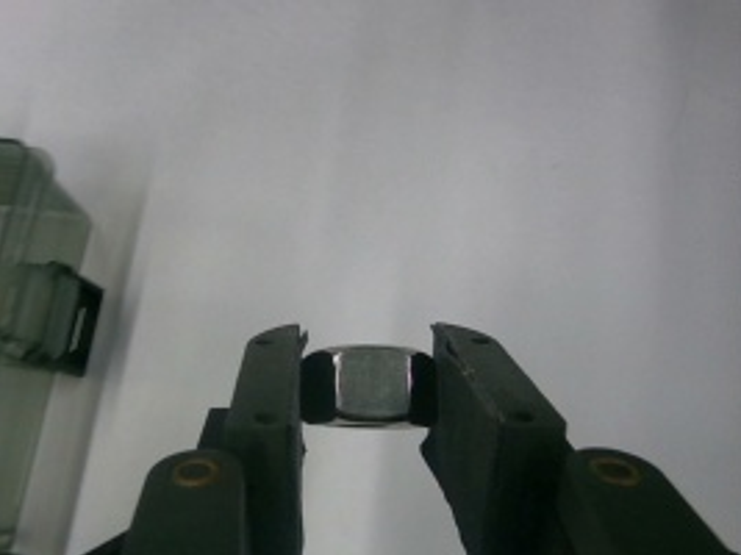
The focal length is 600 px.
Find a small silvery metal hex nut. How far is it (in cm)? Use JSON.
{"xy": [364, 381], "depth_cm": 8.4}
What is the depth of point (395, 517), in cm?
16.1
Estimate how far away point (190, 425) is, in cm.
17.0
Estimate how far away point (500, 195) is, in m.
0.181
